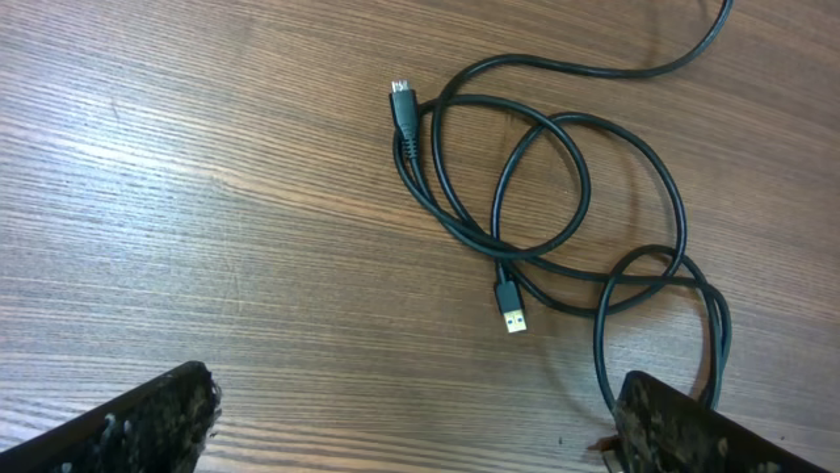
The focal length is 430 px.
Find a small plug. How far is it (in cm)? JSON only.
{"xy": [508, 297], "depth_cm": 25.8}
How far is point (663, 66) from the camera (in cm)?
29.6
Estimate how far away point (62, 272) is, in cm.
21.2
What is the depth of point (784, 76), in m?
0.329
